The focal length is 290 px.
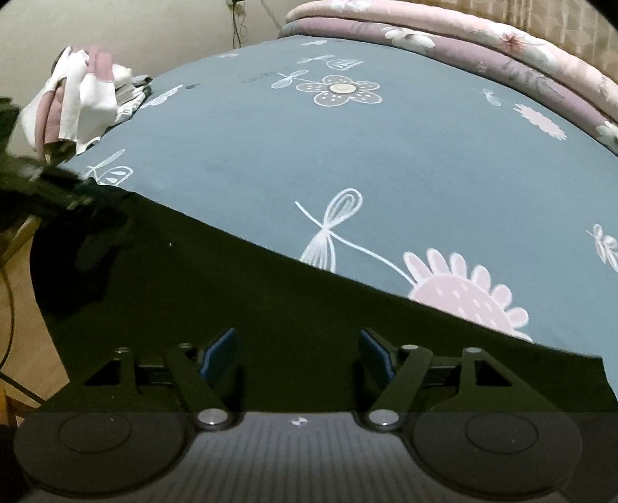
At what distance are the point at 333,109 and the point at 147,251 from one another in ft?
1.164

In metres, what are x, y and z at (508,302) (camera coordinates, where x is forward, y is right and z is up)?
(0.203, 0.172, -0.041)

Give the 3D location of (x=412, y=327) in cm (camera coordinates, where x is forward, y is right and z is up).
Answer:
(18.6, 7.2, -5.1)

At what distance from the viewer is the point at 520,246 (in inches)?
9.40

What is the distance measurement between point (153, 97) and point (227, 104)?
0.325m

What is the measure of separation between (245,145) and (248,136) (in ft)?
0.087

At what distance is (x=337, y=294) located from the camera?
204 millimetres

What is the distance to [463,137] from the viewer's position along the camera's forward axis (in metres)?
0.371

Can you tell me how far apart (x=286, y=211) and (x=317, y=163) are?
8.7 cm

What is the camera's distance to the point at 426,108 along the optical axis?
434 mm

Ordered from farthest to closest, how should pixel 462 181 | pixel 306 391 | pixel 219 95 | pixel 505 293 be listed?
pixel 219 95
pixel 462 181
pixel 505 293
pixel 306 391

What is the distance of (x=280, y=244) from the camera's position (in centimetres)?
25.2

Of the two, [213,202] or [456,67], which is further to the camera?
[456,67]

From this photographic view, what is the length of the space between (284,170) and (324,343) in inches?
8.22

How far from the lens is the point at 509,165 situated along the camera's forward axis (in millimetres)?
327

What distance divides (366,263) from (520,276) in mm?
153

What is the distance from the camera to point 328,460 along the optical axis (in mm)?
42

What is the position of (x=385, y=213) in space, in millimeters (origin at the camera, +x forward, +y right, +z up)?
(271, 74, 37)

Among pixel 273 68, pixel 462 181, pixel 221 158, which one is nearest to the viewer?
pixel 462 181

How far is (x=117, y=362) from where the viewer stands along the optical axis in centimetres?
7.3

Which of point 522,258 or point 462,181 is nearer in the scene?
point 522,258

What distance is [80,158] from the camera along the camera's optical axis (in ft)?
1.501
